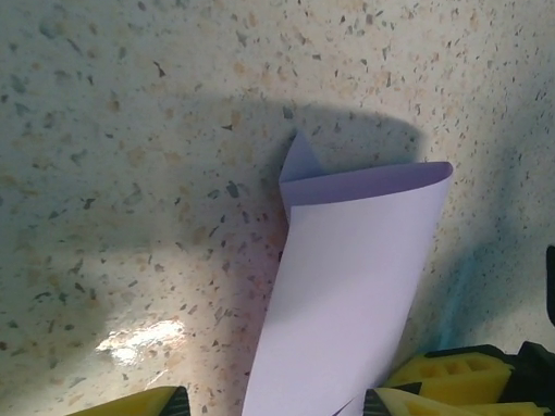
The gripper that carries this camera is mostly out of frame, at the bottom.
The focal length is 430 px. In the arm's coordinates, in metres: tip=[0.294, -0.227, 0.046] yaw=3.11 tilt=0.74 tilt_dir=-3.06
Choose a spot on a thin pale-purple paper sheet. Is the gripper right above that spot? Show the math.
Thin pale-purple paper sheet: pixel (362, 226)
Where the gripper would land: (188, 337)
Gap right in the image ≈ 0.052 m
Gap up in the image ≈ 0.025 m
Image right, in the arm's axes = (cos(yaw), sin(yaw)) = (cos(3.11), sin(3.11)) = (-1.000, 0.032)
Image up, in the arm's axes = (-sin(yaw), cos(yaw)) = (-0.032, -1.000)
Move = gap right · image right + gap up · image up = 0.052 · (-1.000, 0.032) + 0.025 · (-0.032, -1.000) = (-0.053, -0.023) m
New position = tip + move = (0.294, -0.227) + (-0.053, -0.023) = (0.241, -0.250) m
Distance to move = √((-0.053)² + (-0.023)²) = 0.058 m
Lined up (within 0.02 m)? 0.058 ≥ 0.02, so no
